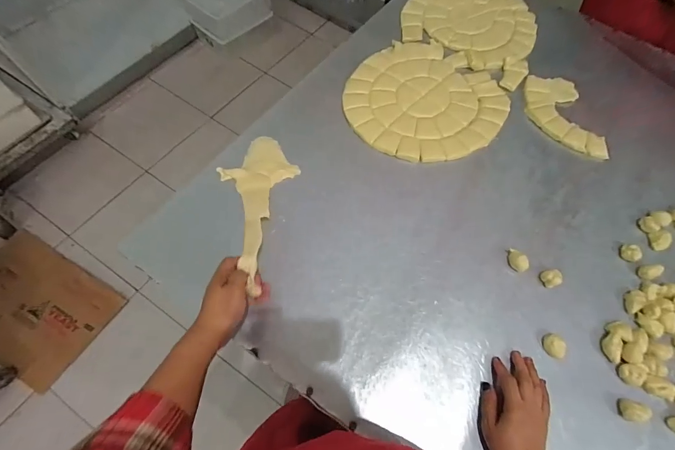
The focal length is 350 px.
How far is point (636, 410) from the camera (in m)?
0.48
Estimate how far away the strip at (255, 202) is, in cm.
57.7
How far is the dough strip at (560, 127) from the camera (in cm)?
71.8
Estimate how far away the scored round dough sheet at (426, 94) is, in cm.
71.8
